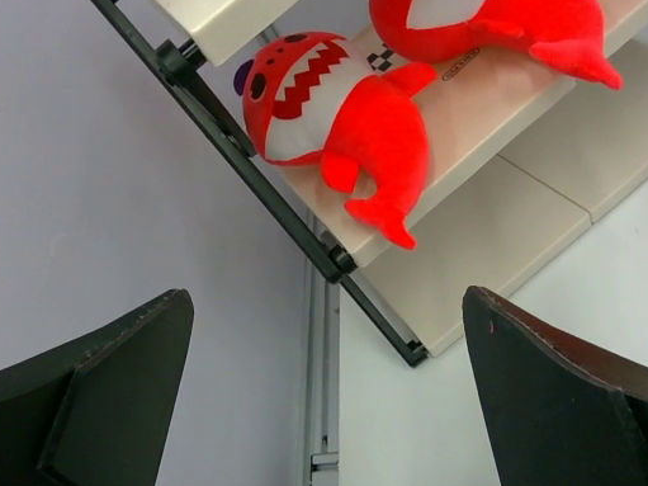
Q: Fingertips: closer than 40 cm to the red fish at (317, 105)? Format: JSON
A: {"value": true}
